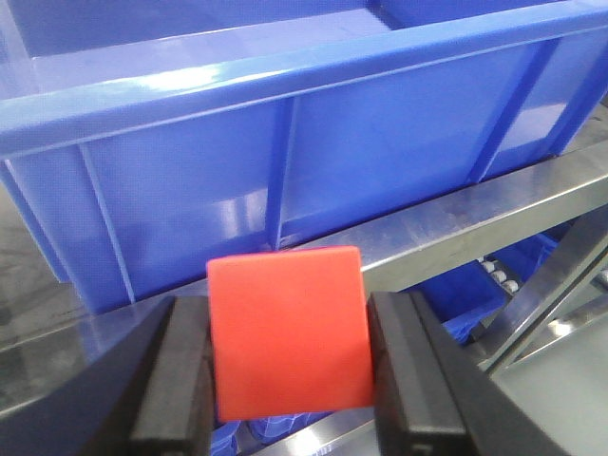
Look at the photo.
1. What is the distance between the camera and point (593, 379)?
approximately 1203 mm
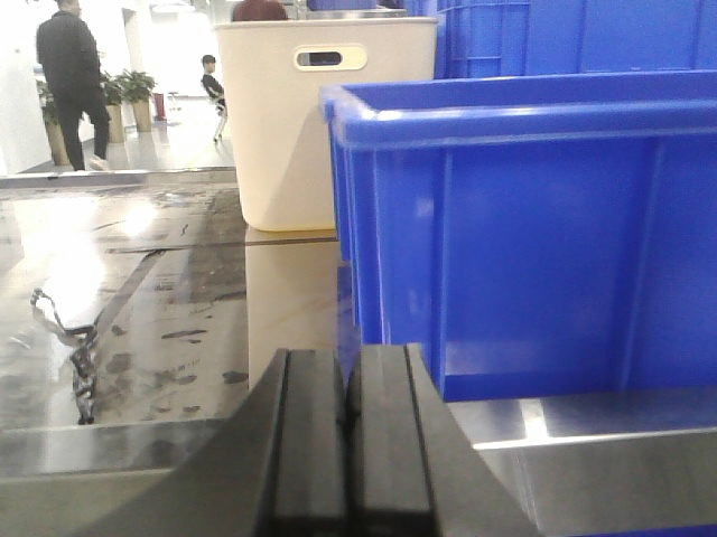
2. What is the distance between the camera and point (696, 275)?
approximately 288 mm
